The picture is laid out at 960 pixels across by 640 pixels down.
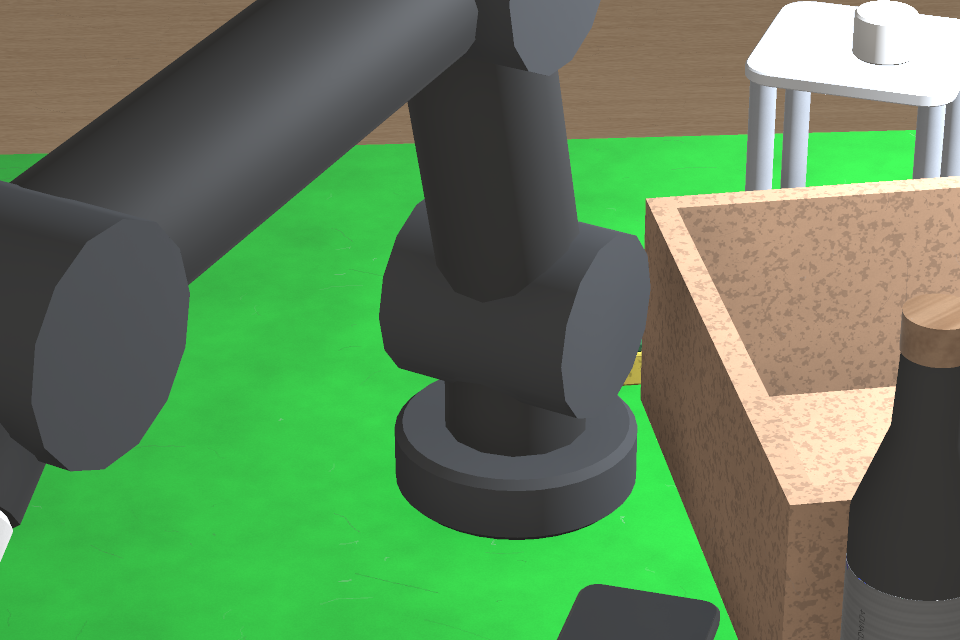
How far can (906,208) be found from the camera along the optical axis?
1.420 m

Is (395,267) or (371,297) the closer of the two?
(395,267)

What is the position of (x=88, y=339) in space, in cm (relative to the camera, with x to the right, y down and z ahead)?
(-13.8, 0.7, 95.7)

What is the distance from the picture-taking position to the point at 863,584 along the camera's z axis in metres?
1.107

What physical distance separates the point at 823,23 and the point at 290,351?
0.373m

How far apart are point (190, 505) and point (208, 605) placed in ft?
0.297

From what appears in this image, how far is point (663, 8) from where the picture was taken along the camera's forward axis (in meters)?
3.845

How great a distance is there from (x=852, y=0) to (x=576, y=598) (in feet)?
8.823

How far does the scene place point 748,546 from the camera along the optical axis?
1.233 metres

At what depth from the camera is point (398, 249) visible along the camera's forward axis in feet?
4.356

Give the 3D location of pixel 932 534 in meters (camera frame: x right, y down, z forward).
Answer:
(0.180, 0.085, 1.082)

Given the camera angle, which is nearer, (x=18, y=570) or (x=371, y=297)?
(x=18, y=570)

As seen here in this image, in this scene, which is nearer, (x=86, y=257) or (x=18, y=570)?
(x=86, y=257)

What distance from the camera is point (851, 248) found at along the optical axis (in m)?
1.427

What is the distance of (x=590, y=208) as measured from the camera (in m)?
1.672

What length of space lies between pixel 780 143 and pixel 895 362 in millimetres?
322

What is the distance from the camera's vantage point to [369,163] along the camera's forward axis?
5.679ft

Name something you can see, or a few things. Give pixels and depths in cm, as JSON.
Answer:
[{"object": "cylinder", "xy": [885, 33], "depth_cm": 153.5}]
